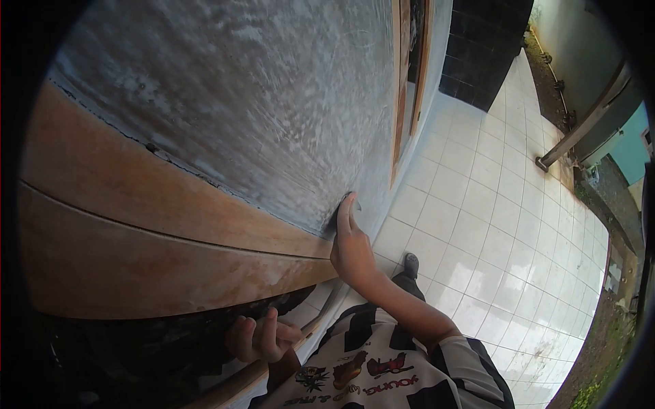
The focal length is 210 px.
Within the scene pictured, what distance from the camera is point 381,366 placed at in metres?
0.289

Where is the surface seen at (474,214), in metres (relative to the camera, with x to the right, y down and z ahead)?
(1.103, 0.041, 1.459)

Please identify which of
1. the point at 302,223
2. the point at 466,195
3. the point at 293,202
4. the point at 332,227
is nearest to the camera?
the point at 293,202

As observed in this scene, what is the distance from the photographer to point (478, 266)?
134.7cm

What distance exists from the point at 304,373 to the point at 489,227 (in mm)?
1716

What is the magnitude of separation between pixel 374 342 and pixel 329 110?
401mm

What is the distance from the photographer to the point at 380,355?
1.065 feet

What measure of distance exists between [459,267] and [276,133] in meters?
1.638

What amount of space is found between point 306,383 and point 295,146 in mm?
386

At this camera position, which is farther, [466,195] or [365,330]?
[466,195]

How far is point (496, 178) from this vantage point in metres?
1.517

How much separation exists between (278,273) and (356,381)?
8.02 inches

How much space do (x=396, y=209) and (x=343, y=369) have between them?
55.28 inches

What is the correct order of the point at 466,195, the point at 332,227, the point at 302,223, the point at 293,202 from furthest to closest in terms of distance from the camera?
the point at 466,195, the point at 332,227, the point at 302,223, the point at 293,202

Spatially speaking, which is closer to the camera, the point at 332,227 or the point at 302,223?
the point at 302,223

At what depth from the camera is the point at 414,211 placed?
156.8 centimetres

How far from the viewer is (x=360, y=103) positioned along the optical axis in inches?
10.58

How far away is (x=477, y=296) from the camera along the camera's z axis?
1.275m

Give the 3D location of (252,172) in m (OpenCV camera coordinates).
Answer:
(-0.068, -0.028, 0.154)

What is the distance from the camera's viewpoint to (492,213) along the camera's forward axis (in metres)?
1.438

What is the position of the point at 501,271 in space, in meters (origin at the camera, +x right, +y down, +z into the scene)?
(1.339, 0.510, 1.281)

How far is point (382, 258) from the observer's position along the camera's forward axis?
1.541 m
